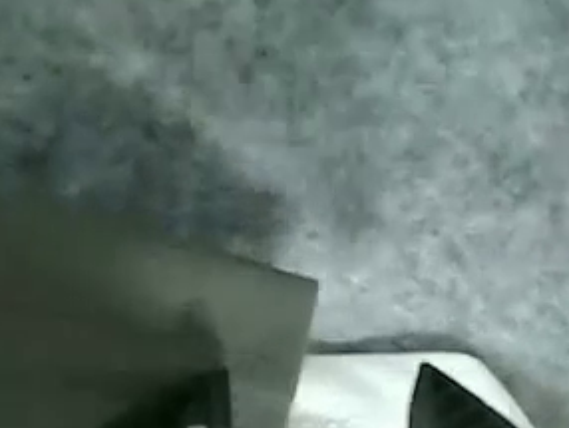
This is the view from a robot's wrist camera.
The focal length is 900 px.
Seen from the camera, point 321,54 lies at a depth of 13 cm.
From the lens, point 452,413 is about 12 cm away.
The distance of point 52,375 from point 22,150 is about 3 cm.
Point 52,375 lies at roughly 13 cm from the camera.
The estimated depth of point 404,142 from the camera is 14 cm.
In camera coordinates, point 22,150 has a depth of 13 cm.
